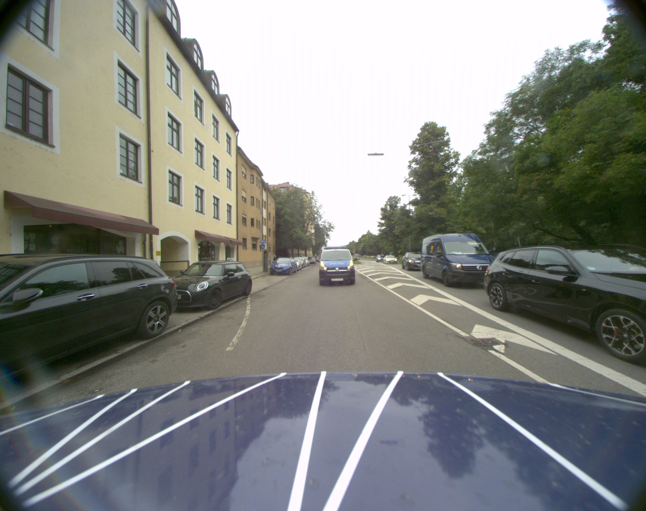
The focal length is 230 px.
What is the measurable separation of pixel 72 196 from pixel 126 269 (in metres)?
6.98

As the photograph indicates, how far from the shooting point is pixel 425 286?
36.6 ft

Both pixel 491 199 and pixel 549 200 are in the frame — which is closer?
pixel 549 200

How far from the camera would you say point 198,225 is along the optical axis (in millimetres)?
16291

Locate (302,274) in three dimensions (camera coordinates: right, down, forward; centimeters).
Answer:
(-198, 148, 2050)

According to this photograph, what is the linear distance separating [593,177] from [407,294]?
819 centimetres

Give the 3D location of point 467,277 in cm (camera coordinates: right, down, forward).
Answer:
(604, 80, 953)

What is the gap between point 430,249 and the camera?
12945 mm

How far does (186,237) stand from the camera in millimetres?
14779

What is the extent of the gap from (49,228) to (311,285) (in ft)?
33.7

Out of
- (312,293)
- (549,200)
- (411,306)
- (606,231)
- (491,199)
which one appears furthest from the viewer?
(606,231)

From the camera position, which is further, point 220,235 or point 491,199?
point 220,235

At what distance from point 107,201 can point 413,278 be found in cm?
1642

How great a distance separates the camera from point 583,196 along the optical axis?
31.2 ft

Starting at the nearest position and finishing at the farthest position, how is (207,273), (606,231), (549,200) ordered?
(207,273) < (549,200) < (606,231)

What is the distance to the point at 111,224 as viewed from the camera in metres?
8.68

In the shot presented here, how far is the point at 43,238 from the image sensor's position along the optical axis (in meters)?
7.53

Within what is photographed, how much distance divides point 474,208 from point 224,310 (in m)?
17.8

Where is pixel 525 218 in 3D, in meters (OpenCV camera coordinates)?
(15.32, -3.00, 17.29)

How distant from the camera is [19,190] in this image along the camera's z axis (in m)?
6.62

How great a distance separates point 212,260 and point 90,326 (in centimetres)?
1752

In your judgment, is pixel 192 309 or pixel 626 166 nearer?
pixel 192 309

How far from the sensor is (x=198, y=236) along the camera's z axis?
15.8 m
